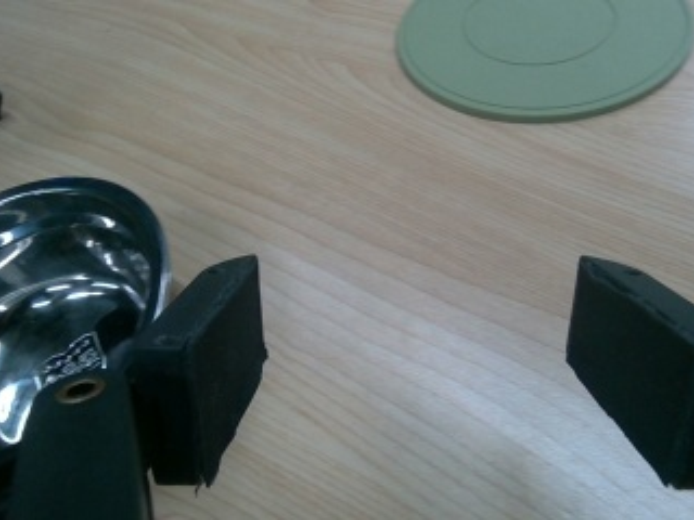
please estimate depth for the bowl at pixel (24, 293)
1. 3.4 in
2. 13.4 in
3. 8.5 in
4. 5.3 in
3.
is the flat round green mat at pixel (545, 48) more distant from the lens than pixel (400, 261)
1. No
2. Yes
2.
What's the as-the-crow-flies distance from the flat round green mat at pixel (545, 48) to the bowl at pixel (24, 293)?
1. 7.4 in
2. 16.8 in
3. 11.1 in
3.
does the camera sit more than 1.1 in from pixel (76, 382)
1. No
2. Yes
2.
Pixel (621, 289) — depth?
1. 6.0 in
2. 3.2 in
2.
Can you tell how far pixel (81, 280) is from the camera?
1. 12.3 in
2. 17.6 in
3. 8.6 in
3.
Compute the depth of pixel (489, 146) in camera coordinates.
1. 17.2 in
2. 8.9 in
2.
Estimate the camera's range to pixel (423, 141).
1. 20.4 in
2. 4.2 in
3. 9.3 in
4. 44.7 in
3.
